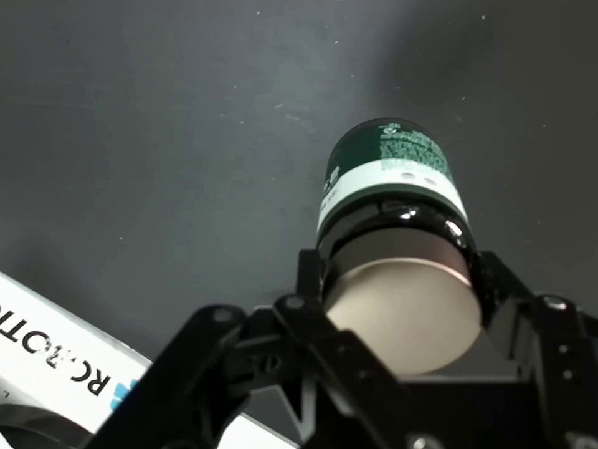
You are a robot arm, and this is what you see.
I'd like the distance from the camera to point (439, 403). I need it in cm. Format: JSON

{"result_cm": 8.8}

Point (132, 360) or point (9, 134), farther from camera? Format: JSON

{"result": "point (132, 360)"}

How far back from the lens is point (577, 211)? I need it in cm. Format: JSON

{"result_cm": 39.7}

If I'm looking through this camera, how far away is point (501, 54)? I need it in cm. Format: JSON

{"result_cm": 35.3}

How far away does point (141, 225) sit from the point where this was shot? I need it in cm. Format: JSON

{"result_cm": 47.3}

In this photo, does point (170, 317) lie less than 30 cm from the point the shot was taken from? Format: JSON

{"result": false}

Distance from point (577, 211) to point (132, 360)? I need it in cm. Format: JSON

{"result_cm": 50.1}

